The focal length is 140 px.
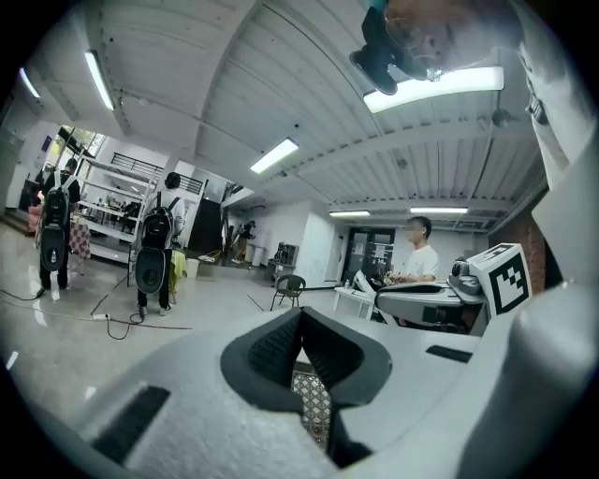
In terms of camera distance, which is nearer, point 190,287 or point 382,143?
point 382,143

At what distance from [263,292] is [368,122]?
374.4cm

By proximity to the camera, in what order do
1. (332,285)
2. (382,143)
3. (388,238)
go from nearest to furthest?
(382,143), (388,238), (332,285)

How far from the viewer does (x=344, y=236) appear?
17.085ft

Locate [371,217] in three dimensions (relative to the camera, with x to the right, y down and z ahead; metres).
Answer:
(2.269, -0.640, 4.170)

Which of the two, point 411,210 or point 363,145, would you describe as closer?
point 363,145

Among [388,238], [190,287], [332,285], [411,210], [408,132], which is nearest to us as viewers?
[408,132]

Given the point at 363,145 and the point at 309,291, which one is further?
the point at 309,291

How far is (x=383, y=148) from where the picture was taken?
5.022 feet

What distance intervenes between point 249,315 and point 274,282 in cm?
233.0

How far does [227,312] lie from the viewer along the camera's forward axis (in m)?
1.88

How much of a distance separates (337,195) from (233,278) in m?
3.66

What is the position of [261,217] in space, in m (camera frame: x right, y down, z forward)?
(-1.563, -0.835, 5.692)

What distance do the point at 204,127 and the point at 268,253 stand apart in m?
4.00

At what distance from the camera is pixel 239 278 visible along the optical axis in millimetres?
3738

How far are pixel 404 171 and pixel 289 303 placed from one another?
3.41m

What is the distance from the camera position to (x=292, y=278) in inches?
103.15

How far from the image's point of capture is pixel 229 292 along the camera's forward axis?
8.683 feet

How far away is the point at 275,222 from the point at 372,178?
3.46 m

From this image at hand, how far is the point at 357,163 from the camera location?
225.6 centimetres

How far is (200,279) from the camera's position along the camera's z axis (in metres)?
2.80

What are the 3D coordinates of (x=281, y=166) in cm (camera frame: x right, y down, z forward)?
(-39.6, -156.8, 287.8)

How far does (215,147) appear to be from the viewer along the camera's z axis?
241.7 cm
